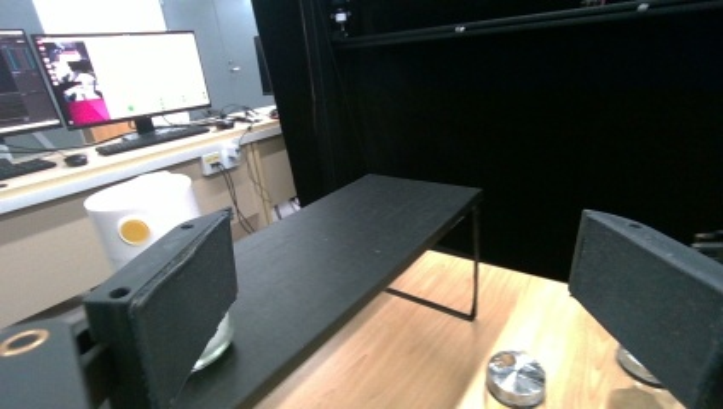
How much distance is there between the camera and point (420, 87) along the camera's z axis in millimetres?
1261

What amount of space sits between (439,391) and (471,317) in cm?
14.2

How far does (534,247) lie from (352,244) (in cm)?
100.0

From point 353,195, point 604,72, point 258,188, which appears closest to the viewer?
point 353,195

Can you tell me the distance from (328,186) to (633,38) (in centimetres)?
112.6

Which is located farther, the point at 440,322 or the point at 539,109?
the point at 539,109

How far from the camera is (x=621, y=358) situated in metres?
0.451

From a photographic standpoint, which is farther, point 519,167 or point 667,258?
point 519,167

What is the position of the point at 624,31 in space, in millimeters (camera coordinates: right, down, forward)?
(618, -408, 865)

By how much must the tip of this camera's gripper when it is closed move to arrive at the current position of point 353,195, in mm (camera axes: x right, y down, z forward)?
(-21, -21, 389)

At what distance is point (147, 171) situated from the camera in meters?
1.383

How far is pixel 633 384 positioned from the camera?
0.417 m

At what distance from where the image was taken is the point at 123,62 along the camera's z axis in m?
1.561

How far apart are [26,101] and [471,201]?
1.748 m

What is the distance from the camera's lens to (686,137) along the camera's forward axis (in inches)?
33.96

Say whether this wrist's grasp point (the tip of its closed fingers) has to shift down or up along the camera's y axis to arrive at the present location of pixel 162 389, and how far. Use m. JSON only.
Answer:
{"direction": "down", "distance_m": 0.024}

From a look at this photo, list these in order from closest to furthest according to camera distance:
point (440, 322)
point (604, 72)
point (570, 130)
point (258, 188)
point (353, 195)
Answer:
point (353, 195), point (440, 322), point (604, 72), point (570, 130), point (258, 188)

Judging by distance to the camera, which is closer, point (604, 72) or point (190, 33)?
point (604, 72)

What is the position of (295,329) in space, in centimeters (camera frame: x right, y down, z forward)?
(-4.6, 8.7, 25.7)

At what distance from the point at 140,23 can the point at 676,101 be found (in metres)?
4.825

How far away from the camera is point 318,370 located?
500 mm

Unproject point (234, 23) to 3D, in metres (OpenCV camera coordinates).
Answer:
(-1.645, -2.347, 4.755)

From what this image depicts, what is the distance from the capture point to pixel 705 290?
64 mm

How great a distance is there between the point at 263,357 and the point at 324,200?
27.9 cm

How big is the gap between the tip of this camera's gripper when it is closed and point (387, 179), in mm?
440

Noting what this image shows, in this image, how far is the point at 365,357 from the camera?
0.512m

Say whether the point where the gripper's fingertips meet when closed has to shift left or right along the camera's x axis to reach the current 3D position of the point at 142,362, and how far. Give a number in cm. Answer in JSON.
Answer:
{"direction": "left", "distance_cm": 4.4}
